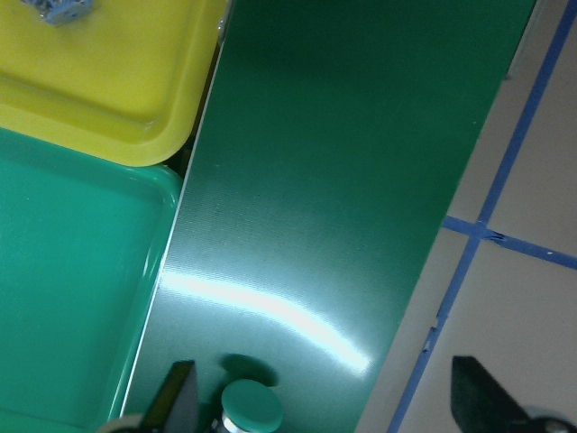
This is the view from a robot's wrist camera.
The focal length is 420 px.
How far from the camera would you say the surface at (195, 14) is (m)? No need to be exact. I'd estimate 0.25 m.
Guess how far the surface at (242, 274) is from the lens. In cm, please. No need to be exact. It's about 25 cm away.
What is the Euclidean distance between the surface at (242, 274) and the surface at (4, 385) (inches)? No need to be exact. They're about 9 in apart.
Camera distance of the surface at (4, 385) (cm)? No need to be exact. That's 32 cm.
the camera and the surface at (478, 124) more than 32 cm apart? No
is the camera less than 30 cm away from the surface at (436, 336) No
